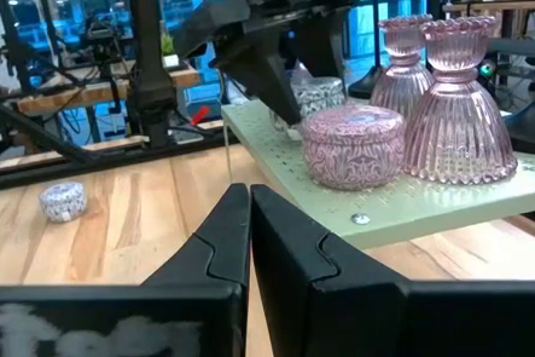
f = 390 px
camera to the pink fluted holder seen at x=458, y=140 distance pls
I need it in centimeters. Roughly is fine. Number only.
23
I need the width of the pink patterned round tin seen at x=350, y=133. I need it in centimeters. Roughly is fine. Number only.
6
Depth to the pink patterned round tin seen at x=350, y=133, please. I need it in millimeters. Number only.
227
